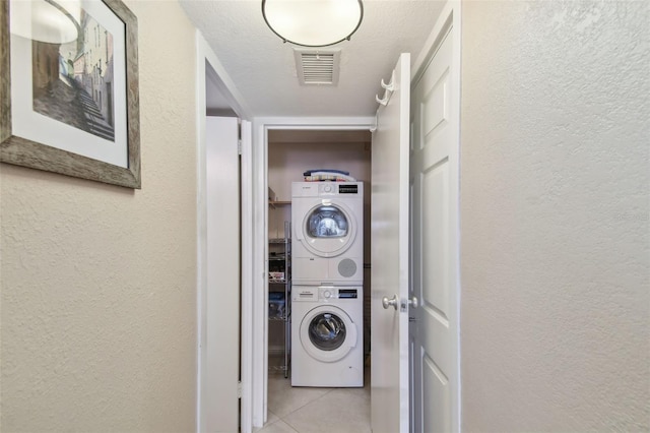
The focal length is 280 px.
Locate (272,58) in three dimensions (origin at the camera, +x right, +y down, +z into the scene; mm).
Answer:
(-248, -748, 1323)

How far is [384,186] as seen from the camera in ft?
4.92

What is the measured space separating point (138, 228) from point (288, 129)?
5.02ft

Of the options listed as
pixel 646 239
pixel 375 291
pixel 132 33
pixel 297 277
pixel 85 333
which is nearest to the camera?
pixel 646 239

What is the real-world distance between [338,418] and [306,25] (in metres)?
2.44

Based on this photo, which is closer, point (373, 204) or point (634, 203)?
point (634, 203)

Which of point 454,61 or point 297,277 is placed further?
point 297,277

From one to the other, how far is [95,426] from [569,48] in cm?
123

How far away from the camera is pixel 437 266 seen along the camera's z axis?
1.11 m

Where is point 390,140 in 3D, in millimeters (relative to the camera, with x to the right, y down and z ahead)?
(319, -369, 1361)

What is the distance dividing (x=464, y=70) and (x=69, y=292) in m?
1.18

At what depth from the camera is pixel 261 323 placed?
2002 millimetres

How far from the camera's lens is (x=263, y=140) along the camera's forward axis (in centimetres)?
207

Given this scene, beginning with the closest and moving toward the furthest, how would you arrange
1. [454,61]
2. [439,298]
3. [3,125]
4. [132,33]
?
1. [3,125]
2. [132,33]
3. [454,61]
4. [439,298]

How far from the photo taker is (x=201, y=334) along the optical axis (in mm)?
1169

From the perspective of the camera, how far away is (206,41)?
1204mm

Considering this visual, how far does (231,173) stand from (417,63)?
1.27 meters

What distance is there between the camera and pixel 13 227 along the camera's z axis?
0.48m

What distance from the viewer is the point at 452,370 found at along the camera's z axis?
3.05ft

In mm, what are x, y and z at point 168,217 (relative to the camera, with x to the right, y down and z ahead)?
(-528, 2, 940)

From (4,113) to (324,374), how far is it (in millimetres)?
2619

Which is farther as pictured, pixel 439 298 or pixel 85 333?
pixel 439 298

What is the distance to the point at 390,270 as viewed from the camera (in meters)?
1.34
